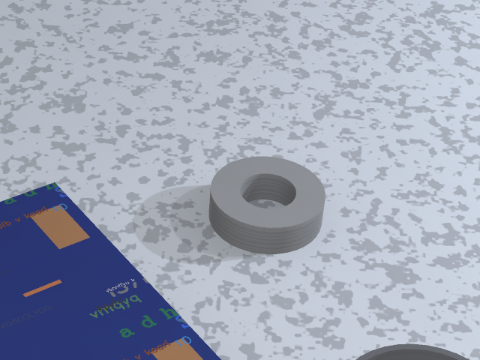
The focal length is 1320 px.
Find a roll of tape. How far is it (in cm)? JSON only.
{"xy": [262, 222], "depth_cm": 71.9}
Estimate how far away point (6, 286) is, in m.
0.669
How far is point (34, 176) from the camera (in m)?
0.768
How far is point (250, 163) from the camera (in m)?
0.761
